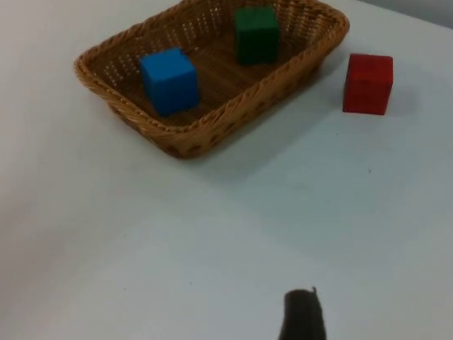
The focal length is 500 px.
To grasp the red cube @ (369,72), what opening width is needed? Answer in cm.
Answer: About 4.9 cm.
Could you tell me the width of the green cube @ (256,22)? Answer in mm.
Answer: About 52 mm.
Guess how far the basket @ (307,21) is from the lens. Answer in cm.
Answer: About 64.1 cm.
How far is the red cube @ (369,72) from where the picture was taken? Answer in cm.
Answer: About 56.2 cm.
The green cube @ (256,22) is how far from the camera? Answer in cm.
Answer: About 60.9 cm.
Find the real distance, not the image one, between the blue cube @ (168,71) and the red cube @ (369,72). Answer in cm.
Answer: About 22.2 cm.
